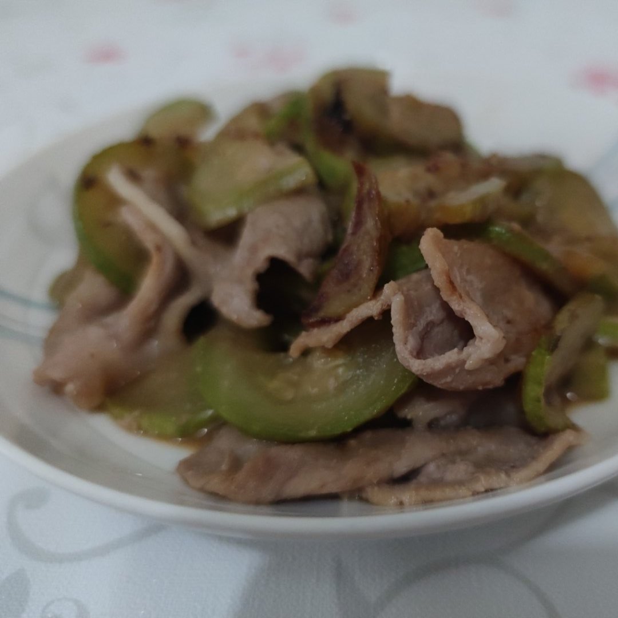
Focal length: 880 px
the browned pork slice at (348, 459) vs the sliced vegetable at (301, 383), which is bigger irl browned pork slice
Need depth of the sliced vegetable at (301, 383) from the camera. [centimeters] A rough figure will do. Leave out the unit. 19
